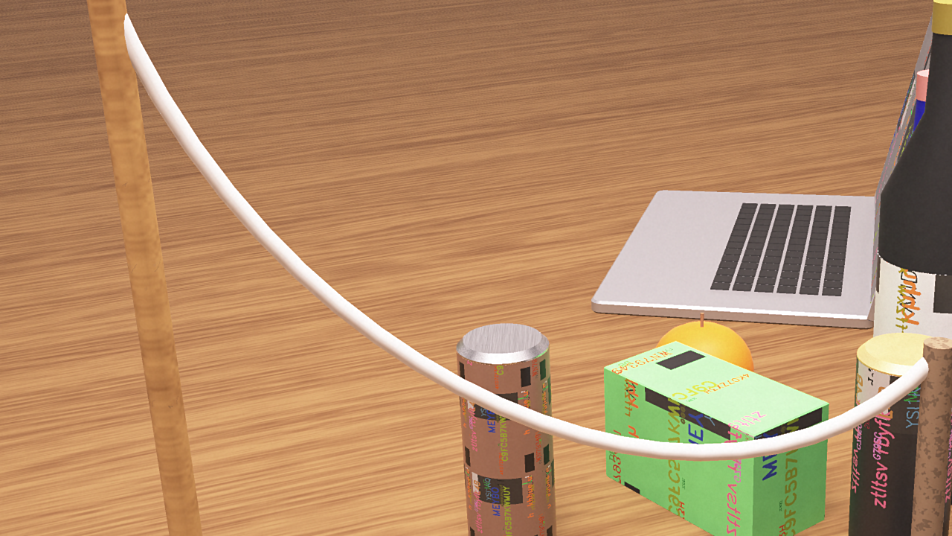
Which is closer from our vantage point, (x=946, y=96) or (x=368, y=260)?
(x=946, y=96)

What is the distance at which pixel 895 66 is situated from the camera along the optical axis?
2.06 metres

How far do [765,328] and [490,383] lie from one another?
0.43 m

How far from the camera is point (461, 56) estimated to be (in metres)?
2.38

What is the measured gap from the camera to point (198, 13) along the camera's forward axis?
3.16 metres

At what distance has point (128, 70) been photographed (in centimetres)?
50.0

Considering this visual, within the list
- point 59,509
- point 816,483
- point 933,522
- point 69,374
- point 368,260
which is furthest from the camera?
point 368,260

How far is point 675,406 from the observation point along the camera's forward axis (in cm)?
76.3

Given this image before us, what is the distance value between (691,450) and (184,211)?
1040 millimetres

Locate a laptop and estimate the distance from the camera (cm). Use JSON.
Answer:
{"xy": [758, 251], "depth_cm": 120.5}

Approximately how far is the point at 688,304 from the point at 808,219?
0.868 feet

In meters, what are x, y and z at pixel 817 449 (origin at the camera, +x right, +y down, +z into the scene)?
(0.201, 0.107, 0.751)

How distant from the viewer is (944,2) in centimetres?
71.4

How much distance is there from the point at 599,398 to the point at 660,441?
17.0 cm

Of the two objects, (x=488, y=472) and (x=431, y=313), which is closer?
(x=488, y=472)

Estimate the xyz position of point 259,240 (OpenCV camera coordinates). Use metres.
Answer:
(-0.089, -0.011, 0.525)

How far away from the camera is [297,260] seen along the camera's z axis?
0.53 m

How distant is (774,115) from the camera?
1.78m
